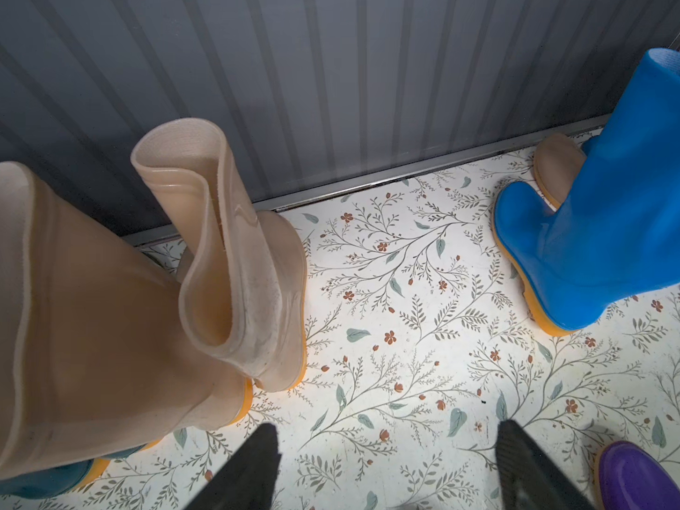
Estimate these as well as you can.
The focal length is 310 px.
[request] After rotating the image 180 degrees, is the beige boot near (71, 370) on the right or left of the bright blue boot near (661, 214)?
[reply] right
[request] Which of the bright blue boot near (661, 214) or the beige boot near (71, 370) could the wrist camera touch with a longer straight move?
[reply] the bright blue boot
[request] Pushing the beige boot near (71, 370) over toward the bright blue boot near (661, 214): left or right, camera view?
[reply] right
[request] If someone viewed this photo upside down, would the beige boot near (71, 370) look lower than the bright blue boot near (661, 214) to them?
[reply] no
